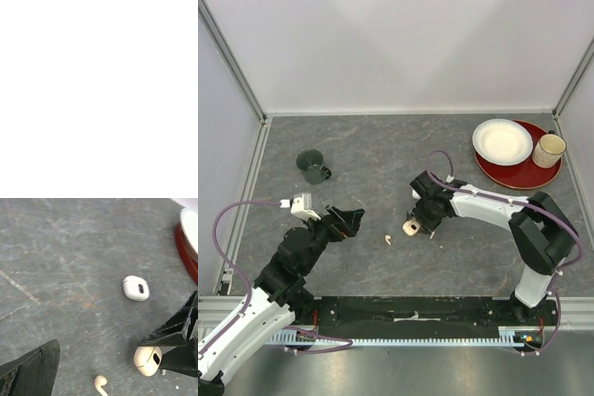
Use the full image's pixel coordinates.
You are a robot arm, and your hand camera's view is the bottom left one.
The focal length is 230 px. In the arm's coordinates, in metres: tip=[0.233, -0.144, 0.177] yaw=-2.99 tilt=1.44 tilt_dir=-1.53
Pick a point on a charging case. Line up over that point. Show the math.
Charging case: at (145, 361)
Where the gripper would land: (35, 392)
Gap right in the image ≈ 0.131 m
Gap up in the image ≈ 0.053 m
Image right, in the arm's axes = (cos(yaw), sin(yaw)) = (cos(-2.99), sin(-2.99)) = (-0.989, -0.151)
Image up, in the arm's axes = (-sin(yaw), cos(yaw)) = (0.151, -0.989)
Move = gap right · image right + gap up · image up = 0.131 · (-0.989, -0.151) + 0.053 · (0.151, -0.989) = (-0.122, -0.072) m
Goal = tip + move = (0.233, -0.144) + (-0.122, -0.072) = (0.111, -0.216) m
Distance to move = √((-0.122)² + (-0.072)²) = 0.142 m
Lined up before moving (within 0.02 m)? 0.142 ≥ 0.02, so no
